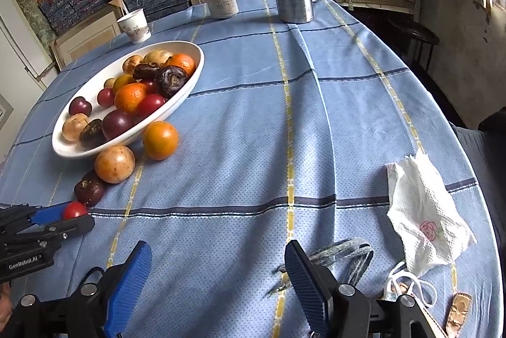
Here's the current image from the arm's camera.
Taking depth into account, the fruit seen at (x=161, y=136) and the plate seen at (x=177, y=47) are twenty-one centimetres apart.
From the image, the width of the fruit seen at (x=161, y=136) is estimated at four centimetres.
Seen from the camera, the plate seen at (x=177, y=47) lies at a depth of thirty-two centimetres.
